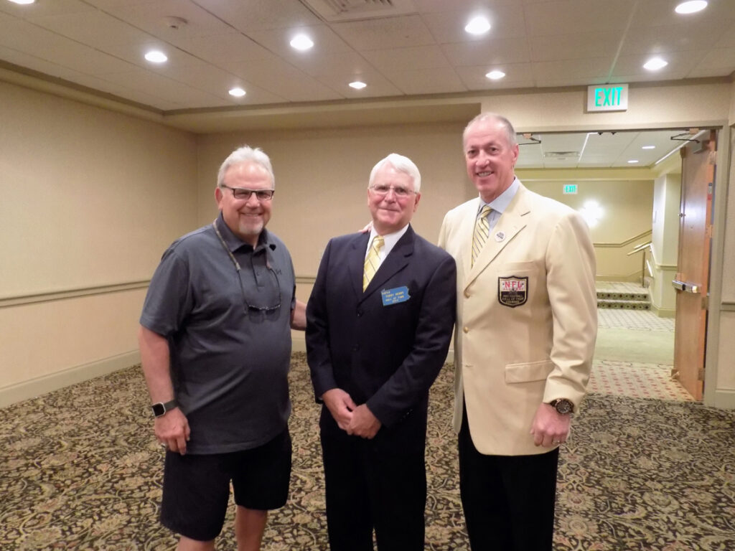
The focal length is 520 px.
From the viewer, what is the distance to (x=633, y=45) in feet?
11.4

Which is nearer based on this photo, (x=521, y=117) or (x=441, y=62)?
(x=441, y=62)

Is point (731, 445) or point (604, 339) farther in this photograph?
point (604, 339)

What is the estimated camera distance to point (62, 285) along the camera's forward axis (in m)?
4.83

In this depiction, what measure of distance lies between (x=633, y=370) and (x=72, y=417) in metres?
5.54

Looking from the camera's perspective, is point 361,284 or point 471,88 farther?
point 471,88

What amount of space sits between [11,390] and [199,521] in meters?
3.66

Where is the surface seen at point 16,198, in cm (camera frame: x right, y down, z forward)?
(-298, -66, 438)

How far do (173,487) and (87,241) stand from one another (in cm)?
414

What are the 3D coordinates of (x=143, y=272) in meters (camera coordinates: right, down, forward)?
(-2.55, -0.03, 5.87)

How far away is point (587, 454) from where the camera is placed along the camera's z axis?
3434 mm

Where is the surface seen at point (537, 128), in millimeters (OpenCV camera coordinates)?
(1548, -1340, 4680)

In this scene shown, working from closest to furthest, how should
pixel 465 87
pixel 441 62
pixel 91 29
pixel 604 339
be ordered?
pixel 91 29 → pixel 441 62 → pixel 465 87 → pixel 604 339

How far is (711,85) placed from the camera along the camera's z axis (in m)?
4.27

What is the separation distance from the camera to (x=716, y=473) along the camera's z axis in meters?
3.19

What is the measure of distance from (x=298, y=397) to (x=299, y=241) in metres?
2.37

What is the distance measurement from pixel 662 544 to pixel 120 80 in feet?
16.4

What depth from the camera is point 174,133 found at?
244 inches

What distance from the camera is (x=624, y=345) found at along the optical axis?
7.07 metres

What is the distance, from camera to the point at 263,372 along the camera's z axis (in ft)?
5.65

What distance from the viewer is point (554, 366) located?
1.61 meters

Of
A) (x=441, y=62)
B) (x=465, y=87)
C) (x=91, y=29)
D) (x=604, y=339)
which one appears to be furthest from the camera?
(x=604, y=339)

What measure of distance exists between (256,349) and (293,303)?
1.28 feet
